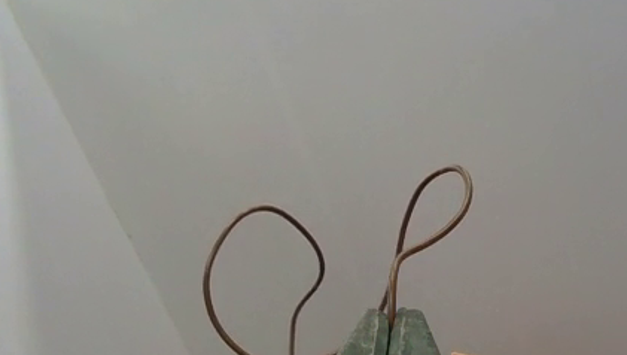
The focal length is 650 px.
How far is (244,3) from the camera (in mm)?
863

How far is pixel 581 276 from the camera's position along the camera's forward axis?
2.434 feet

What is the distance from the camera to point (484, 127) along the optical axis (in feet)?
2.449

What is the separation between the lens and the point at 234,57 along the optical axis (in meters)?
0.899

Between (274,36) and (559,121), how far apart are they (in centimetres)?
37.2

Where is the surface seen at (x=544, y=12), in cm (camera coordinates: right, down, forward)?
(24.4, -17.4, 67.0)

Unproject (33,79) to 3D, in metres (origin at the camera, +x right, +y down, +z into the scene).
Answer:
(-0.411, -0.141, 1.070)

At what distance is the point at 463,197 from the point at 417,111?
4.77 inches

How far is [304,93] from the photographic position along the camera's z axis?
861 millimetres

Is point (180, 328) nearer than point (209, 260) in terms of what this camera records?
No

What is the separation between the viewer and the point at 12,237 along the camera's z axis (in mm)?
979

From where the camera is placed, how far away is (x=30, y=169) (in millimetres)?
1027

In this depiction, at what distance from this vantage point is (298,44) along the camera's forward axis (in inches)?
33.13

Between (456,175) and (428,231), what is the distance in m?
0.092

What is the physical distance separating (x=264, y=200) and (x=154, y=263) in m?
0.281

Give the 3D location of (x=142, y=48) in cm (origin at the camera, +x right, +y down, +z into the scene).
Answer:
(-23.2, -17.6, 97.7)

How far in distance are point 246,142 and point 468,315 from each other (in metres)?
0.390

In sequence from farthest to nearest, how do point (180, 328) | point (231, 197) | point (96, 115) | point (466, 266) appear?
point (180, 328) > point (96, 115) > point (231, 197) > point (466, 266)

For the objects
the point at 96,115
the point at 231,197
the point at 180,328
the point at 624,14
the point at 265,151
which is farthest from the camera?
the point at 180,328

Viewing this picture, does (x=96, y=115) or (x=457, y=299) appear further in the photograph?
(x=96, y=115)

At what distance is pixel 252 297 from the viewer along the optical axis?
1042 millimetres

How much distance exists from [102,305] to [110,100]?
1.024ft

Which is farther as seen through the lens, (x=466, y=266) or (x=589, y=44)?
(x=466, y=266)
